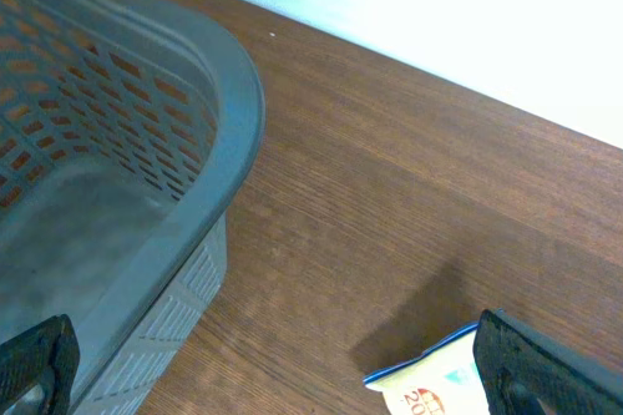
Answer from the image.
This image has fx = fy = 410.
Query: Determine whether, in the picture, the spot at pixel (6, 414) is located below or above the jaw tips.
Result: Below.
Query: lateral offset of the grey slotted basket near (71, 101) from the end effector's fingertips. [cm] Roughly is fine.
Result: 19 cm to the left.
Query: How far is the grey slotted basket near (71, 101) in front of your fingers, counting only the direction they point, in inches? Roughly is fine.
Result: 12 in.
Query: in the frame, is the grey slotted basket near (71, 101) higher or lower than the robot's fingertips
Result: Higher.
